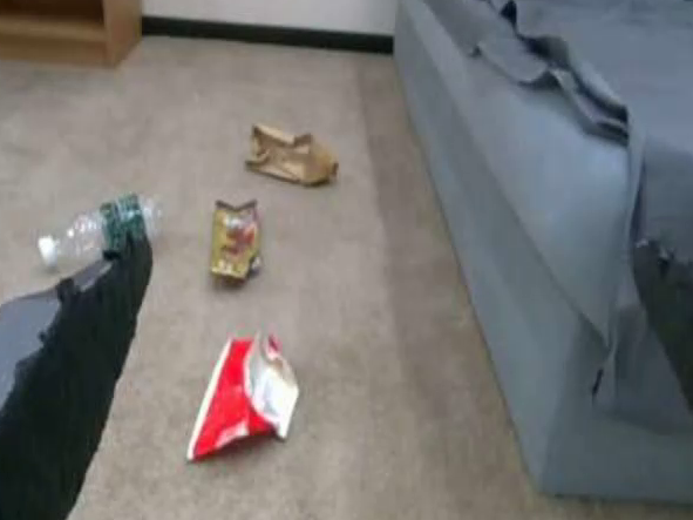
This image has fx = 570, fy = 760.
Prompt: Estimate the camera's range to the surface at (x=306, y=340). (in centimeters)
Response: That's 78.3 centimeters.

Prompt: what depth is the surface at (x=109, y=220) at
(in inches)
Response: Maybe 33.7 inches.

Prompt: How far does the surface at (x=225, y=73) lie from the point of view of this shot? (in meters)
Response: I'd say 1.605 meters.

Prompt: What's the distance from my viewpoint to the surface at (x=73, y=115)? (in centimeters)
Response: 129.0 centimeters.

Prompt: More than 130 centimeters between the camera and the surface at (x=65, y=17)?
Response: yes

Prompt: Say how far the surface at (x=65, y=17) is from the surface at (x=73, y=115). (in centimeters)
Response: Just about 47.5 centimeters.

